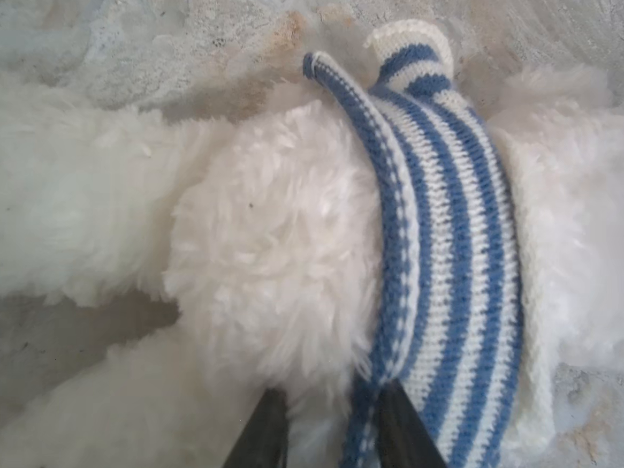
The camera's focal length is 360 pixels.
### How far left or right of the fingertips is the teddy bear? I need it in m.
0.088 m to the left

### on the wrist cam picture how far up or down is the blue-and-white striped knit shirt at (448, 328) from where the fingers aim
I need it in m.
0.016 m up

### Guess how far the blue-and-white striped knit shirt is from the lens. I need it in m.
approx. 0.093 m

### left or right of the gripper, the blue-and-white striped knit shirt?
right

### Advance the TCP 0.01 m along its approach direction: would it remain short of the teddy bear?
yes

